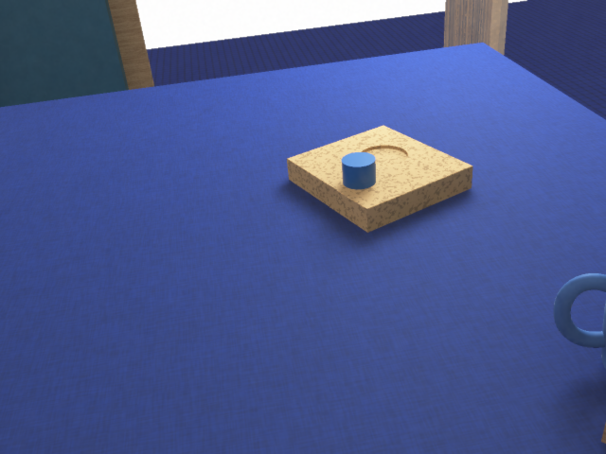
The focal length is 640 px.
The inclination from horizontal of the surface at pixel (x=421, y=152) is 0 degrees.
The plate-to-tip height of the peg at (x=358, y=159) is 23 millimeters.
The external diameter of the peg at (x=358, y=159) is 31 millimeters.
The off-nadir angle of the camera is 59 degrees.
